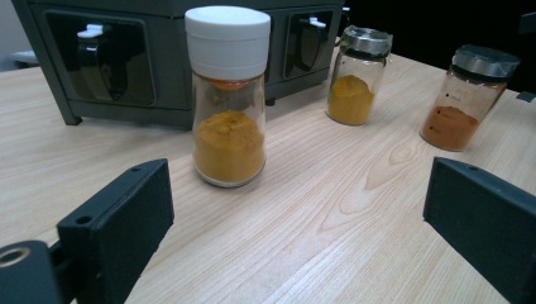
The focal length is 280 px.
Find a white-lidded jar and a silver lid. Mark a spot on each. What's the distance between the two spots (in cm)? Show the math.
White-lidded jar: at (228, 29), depth ≈ 17.2 cm
Silver lid: at (367, 41), depth ≈ 30.0 cm
Offset in the image plane ≈ 14.1 cm
Depth offset = 30.0 - 17.2 = 12.8 cm
Distance = √(offset in the image plane² + depth offset²) = √(14.1² + 12.8²) = 19.0 cm
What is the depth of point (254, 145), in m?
0.237
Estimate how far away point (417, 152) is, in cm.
32.3
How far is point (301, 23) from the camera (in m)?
0.342
